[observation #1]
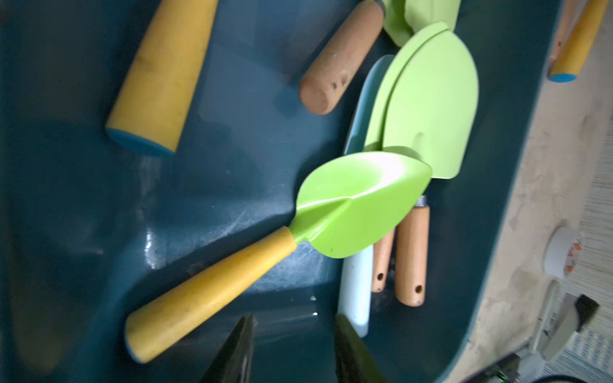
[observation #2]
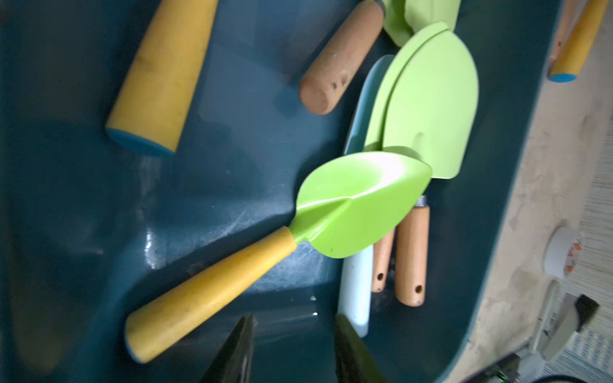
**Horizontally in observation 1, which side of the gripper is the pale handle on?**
left

